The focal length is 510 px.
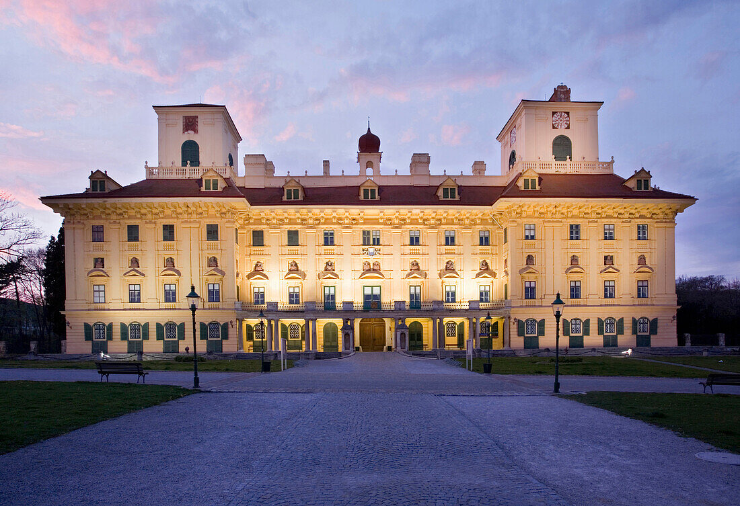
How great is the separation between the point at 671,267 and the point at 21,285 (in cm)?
6882

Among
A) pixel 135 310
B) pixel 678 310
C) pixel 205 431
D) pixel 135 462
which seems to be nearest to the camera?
pixel 135 462

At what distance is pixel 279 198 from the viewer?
50156mm

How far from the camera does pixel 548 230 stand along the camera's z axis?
48375 millimetres

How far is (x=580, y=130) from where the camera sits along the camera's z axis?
2191 inches

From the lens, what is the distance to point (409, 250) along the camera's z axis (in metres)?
50.0

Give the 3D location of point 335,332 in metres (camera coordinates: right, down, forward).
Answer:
(-3.30, 7.62, 48.56)

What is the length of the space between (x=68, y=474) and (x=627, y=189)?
51339 mm

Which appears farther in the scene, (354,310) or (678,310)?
(678,310)

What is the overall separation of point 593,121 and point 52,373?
54.3m

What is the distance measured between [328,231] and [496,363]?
72.0ft

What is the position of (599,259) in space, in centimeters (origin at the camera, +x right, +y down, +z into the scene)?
(2183, 64, 4862)

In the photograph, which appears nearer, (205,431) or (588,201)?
(205,431)

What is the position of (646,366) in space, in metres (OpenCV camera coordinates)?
(17.39, 7.14, 32.06)

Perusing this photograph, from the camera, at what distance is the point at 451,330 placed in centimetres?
4906

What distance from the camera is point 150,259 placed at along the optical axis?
154 ft

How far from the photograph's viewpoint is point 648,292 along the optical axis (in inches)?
1917

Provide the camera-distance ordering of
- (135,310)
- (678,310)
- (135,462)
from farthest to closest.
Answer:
(678,310)
(135,310)
(135,462)

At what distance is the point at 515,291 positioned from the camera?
1881 inches

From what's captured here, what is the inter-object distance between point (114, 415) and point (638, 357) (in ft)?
132

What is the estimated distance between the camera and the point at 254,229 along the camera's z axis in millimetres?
49812

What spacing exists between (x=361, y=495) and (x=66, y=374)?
2542 centimetres

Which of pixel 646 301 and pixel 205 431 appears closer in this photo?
pixel 205 431
